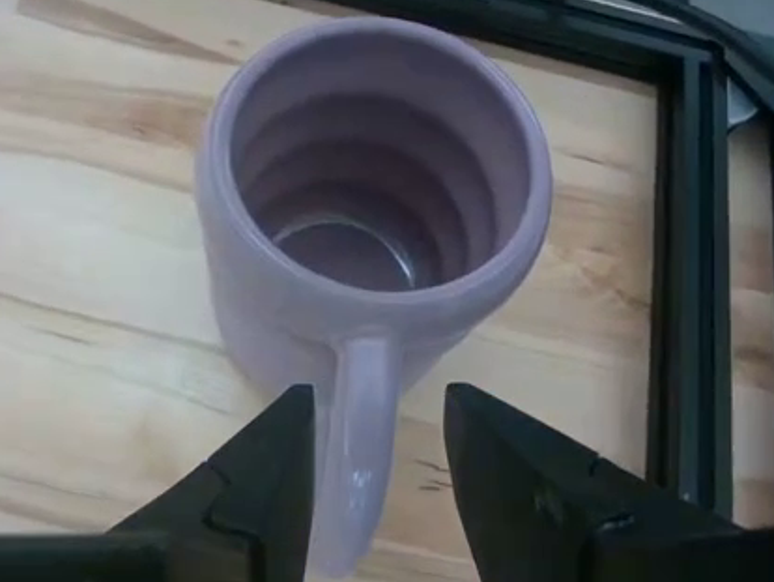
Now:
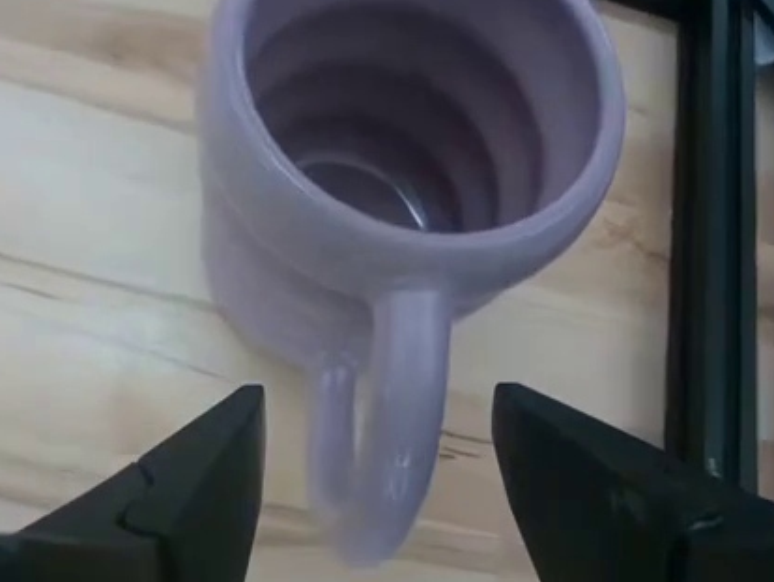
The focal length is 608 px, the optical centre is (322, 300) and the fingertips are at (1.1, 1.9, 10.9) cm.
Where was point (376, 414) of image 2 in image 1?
[339, 440]
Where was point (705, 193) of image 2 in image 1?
[680, 243]
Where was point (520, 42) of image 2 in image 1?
[470, 121]
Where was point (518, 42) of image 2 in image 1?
[469, 121]
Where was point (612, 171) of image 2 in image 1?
[542, 231]
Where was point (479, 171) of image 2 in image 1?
[452, 225]
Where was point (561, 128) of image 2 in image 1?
[507, 192]
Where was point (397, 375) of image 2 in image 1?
[354, 409]
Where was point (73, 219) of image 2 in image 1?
[105, 274]
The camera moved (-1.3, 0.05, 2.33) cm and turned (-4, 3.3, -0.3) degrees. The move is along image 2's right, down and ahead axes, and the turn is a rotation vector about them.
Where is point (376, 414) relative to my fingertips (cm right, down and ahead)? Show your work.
In image 1: (339, 440)
Lens distortion: small
Without the rotation = (339, 440) rotated by (4, -3.3, 0.3) degrees = (303, 396)
Shift in x = 303 - 376 = -73 px
Pixels from centre = 303 - 322 = -19 px
Depth = (focal length * move right - pixels from centre * move ahead) / shift = (608 * (-1.3) - (-19) * 2.33) / (-73) = (-790.4 - (-44.27)) / (-73) = -746.13 / (-73) = 10.2 cm
Right of the camera = (x - centre x) * depth / focal length = (376 - 322) * 10.2 / 608 = 0.9 cm
Down from the camera = (y - centre y) * depth / focal length = (414 - 300) * 10.2 / 608 = 1.9 cm
From the fingertips = (right, down, depth) - fingertips = (0.9, 1.9, 10.2) - (1.1, 1.9, 10.9) = (-0.2, 0.0, -0.7) cm
Between the fingers? yes
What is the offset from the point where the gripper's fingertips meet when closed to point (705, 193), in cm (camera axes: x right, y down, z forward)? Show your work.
In image 1: (680, 243)
Lens distortion: small
Without the rotation = (680, 243) rotated by (4, -3.3, 0.3) degrees = (638, 204)
Shift in x = 638 - 705 = -67 px
Pixels from centre = 638 - 322 = 316 px
Depth = (focal length * move right - pixels from centre * move ahead) / shift = (608 * (-1.3) - 316 * 2.33) / (-67) = (-790.4 - 736.28) / (-67) = -1526.68 / (-67) = 22.8 cm
Right of the camera = (x - centre x) * depth / focal length = (705 - 322) * 22.8 / 608 = 14.4 cm
Down from the camera = (y - centre y) * depth / focal length = (193 - 300) * 22.8 / 608 = -4.0 cm
From the fingertips = (right, down, depth) - fingertips = (14.4, -4.0, 22.8) - (1.1, 1.9, 10.9) = (13.3, -5.9, 11.9) cm
Between the fingers? no
